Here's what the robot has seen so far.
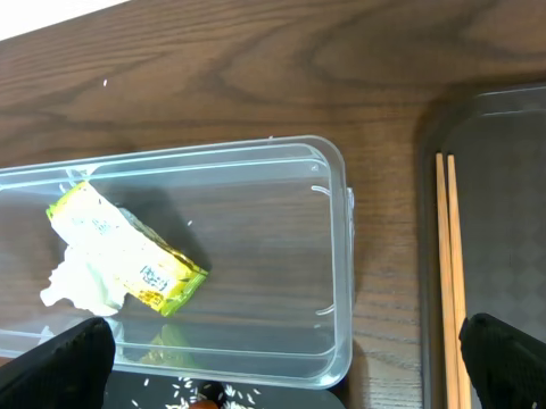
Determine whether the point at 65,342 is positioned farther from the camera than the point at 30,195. no
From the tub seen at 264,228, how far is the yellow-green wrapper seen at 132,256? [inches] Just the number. 4.2
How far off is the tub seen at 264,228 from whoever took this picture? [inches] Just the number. 12.0
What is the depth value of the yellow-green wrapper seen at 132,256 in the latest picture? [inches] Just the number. 11.8
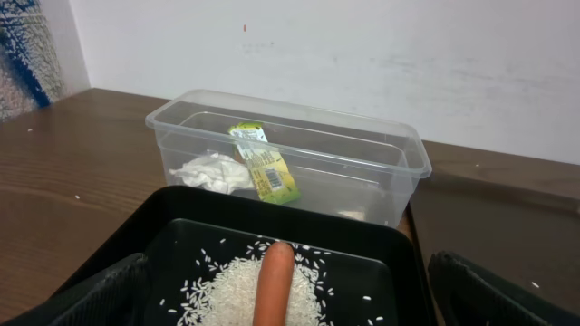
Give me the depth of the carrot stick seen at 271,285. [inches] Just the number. 9.5
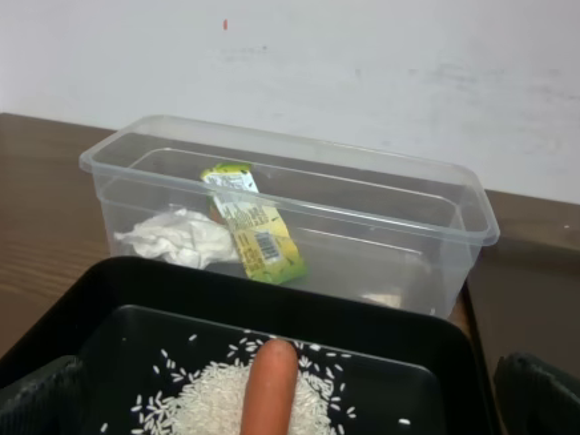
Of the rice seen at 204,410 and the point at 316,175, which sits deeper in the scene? point at 316,175
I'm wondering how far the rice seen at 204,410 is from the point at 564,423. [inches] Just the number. 9.1
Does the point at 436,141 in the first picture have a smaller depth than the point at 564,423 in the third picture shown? no
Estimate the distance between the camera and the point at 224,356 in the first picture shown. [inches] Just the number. 11.0
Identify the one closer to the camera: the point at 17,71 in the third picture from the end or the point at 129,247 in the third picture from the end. point at 129,247 in the third picture from the end
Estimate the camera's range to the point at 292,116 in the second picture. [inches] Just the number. 16.8
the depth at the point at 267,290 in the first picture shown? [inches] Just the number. 11.9
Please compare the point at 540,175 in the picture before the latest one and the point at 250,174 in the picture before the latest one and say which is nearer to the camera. point at 250,174 in the picture before the latest one
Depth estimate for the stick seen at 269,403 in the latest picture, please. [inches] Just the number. 9.5
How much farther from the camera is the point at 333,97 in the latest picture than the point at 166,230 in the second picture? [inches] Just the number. 10.1
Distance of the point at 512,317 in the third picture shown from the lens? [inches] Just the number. 14.6
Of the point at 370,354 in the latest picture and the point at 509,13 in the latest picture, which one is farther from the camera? point at 509,13 in the latest picture
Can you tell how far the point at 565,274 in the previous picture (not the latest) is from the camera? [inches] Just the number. 12.9
